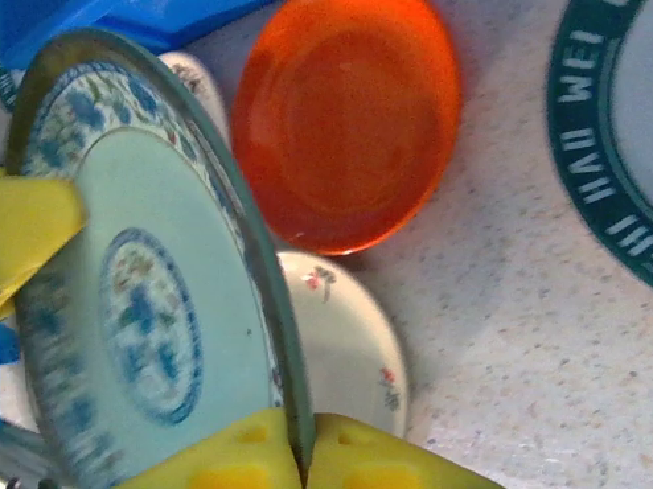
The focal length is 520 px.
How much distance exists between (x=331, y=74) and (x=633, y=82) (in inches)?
5.98

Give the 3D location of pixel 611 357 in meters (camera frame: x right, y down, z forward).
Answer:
(0.119, 0.047, 0.221)

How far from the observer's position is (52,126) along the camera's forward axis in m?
0.155

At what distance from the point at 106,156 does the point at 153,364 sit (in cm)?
6.1

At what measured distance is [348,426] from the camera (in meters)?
0.082

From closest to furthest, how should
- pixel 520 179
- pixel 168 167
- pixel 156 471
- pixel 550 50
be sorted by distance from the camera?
pixel 156 471 < pixel 168 167 < pixel 550 50 < pixel 520 179

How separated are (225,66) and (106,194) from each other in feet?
0.776

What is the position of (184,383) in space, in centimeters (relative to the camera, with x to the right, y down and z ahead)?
(-3.8, 3.8, 13.7)

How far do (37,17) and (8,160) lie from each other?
27.1cm

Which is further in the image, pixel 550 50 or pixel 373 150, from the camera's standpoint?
pixel 373 150

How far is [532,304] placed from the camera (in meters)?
0.240

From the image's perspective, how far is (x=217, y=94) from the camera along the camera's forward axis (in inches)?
13.24

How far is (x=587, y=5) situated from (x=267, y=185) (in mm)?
188

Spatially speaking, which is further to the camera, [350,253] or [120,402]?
[350,253]

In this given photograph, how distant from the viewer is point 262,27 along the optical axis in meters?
0.334

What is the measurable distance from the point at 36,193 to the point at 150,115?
57mm

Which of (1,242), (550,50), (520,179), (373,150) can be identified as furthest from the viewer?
(373,150)

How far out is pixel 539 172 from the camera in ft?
0.773

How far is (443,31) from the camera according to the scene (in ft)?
0.783

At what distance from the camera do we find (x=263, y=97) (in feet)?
1.056

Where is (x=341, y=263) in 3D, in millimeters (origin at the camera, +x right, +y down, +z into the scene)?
(8, 11, 303)

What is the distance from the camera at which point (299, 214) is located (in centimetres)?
30.9

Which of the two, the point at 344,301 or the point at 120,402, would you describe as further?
the point at 344,301
